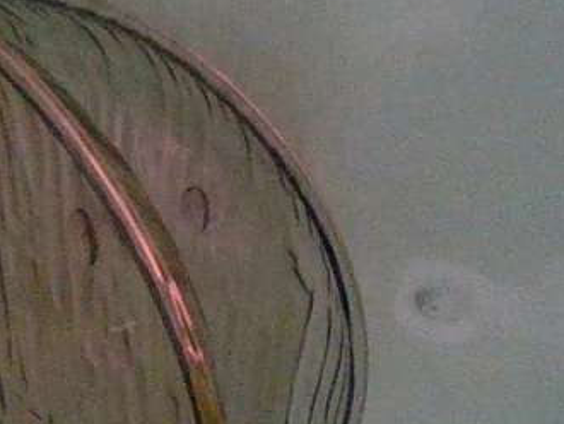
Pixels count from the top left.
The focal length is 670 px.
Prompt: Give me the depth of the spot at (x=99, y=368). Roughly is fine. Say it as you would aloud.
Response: one hundred twenty-nine millimetres

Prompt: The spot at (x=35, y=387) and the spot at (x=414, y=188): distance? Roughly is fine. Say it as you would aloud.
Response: eighty-seven millimetres

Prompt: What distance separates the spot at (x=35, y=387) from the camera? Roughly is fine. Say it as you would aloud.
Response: one hundred thirty-seven millimetres

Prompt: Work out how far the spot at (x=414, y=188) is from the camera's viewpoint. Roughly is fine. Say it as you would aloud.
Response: one hundred fourteen millimetres

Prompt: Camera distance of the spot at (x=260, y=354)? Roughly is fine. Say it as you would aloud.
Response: one hundred nineteen millimetres

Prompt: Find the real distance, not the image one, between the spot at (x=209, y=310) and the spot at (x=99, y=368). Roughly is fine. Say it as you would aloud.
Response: twenty-eight millimetres

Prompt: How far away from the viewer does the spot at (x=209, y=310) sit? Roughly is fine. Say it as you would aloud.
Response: one hundred twenty millimetres

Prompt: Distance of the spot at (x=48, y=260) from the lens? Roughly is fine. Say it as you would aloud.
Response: one hundred twenty-seven millimetres

